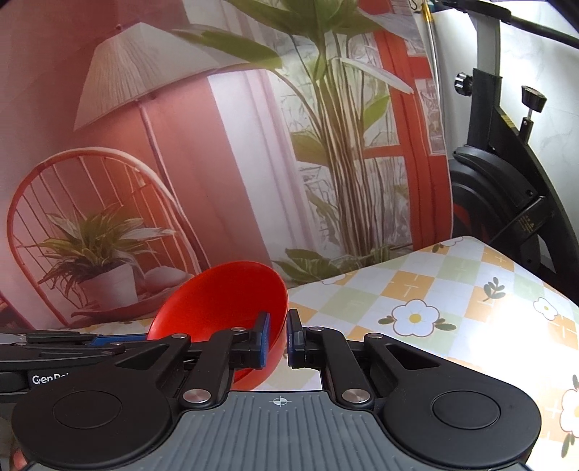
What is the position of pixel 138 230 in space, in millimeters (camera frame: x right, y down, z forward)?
(-245, -40, 436)

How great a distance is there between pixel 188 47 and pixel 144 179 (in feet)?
0.727

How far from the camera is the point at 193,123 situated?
0.362 metres

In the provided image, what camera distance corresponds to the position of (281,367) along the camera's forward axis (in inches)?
10.87

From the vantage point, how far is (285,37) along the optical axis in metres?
0.319

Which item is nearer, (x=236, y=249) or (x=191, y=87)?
(x=191, y=87)

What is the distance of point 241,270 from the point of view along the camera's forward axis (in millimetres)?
200

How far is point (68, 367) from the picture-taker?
0.089 metres

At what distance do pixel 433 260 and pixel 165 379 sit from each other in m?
0.376

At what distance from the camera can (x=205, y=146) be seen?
385 millimetres

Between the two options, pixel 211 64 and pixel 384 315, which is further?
pixel 211 64

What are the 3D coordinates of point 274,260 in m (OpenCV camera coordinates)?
(-0.005, 0.014, 0.508)

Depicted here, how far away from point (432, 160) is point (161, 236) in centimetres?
52.1

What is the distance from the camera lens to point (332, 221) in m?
0.484

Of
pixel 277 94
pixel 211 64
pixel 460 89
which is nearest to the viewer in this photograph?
pixel 211 64

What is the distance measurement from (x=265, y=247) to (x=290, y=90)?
0.911ft

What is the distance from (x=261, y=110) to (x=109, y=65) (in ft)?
0.838

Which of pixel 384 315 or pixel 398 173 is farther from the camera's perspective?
pixel 398 173

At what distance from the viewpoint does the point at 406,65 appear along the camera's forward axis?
352 mm

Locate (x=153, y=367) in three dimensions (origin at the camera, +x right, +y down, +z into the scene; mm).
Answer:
(-36, 33, 68)

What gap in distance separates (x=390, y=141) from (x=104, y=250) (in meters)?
0.560

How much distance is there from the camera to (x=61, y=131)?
0.985 ft

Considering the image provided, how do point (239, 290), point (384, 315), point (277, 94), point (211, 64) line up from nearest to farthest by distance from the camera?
1. point (239, 290)
2. point (384, 315)
3. point (211, 64)
4. point (277, 94)
